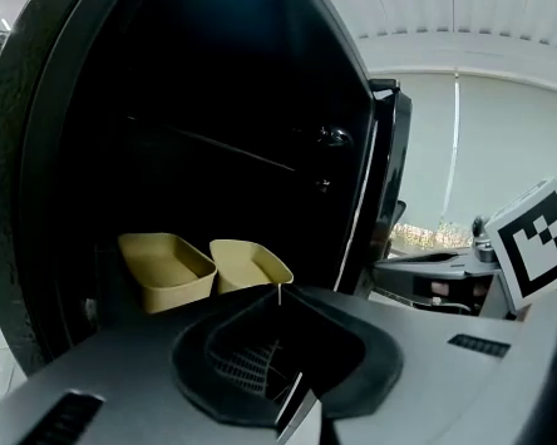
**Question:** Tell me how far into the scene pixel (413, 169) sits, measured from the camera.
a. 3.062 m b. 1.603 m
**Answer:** b. 1.603 m

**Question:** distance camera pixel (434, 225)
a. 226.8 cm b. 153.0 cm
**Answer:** b. 153.0 cm

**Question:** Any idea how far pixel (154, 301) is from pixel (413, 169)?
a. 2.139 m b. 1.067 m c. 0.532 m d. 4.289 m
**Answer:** a. 2.139 m

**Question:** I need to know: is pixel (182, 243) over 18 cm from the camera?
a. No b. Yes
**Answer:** b. Yes

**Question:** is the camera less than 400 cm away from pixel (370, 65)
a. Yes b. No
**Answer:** a. Yes

